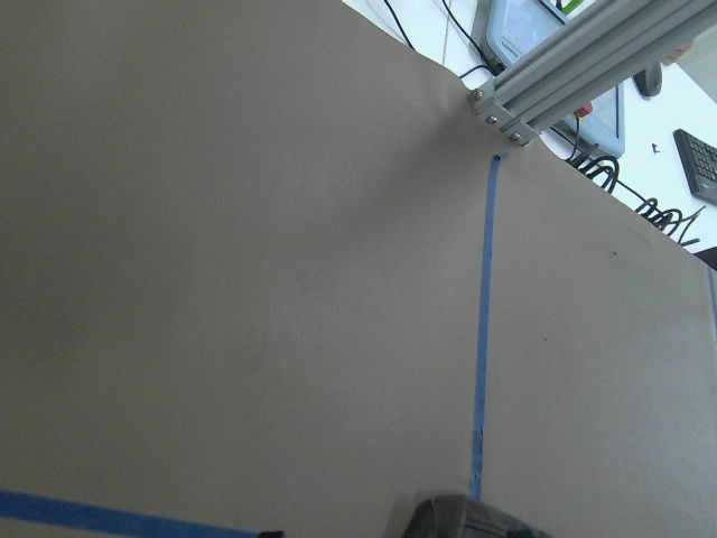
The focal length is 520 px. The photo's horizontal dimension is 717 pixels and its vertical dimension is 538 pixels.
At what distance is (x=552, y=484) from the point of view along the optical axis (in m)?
0.434

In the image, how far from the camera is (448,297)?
1.348 ft

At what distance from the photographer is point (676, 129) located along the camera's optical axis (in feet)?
3.441

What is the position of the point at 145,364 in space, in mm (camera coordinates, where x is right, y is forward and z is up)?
(-109, 266, -47)

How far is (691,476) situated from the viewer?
0.573 metres

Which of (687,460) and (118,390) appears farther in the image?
(687,460)

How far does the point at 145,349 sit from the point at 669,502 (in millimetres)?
544

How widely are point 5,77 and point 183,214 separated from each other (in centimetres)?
10.7

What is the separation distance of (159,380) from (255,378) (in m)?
0.054

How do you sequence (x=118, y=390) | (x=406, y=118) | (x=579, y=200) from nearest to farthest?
(x=118, y=390), (x=406, y=118), (x=579, y=200)

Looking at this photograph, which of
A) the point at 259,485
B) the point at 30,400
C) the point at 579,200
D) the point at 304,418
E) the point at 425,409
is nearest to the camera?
the point at 30,400

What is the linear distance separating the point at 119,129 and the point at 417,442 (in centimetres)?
27.2

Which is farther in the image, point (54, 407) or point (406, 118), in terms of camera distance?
point (406, 118)

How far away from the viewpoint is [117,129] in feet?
0.940

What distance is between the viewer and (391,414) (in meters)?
0.354

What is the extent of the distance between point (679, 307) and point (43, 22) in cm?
69.7

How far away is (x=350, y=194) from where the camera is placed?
37.4 cm

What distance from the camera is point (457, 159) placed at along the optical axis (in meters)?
0.455

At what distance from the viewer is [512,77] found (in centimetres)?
47.8

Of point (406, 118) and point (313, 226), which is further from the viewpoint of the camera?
point (406, 118)

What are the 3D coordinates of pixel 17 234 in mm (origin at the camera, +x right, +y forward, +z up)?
(-163, 248, 18)

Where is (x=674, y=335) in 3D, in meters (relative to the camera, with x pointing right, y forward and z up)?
(0.378, 0.621, -0.076)

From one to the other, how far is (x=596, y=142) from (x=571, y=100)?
0.352 meters
